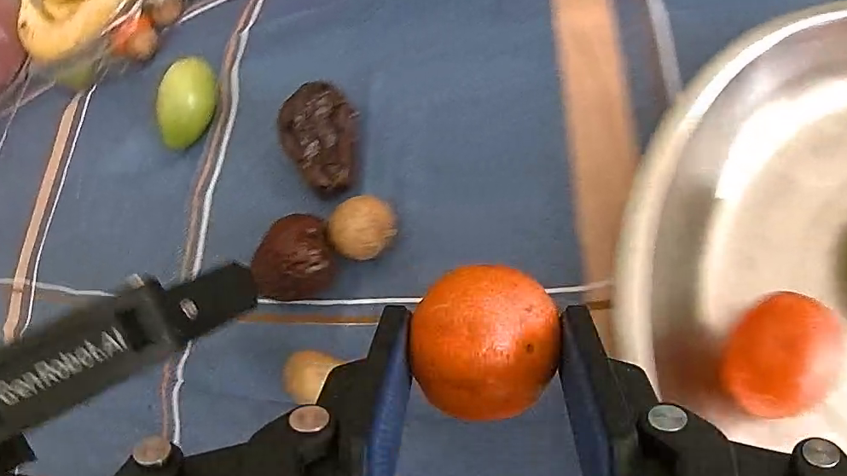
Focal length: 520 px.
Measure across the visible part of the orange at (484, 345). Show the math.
Physical span ≈ 3.4 cm
Opposite edges: (484, 264), (484, 419)
Span in the image = 419 − 264 = 155 px
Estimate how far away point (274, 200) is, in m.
0.242
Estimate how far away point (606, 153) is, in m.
0.199
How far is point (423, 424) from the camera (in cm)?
17.7
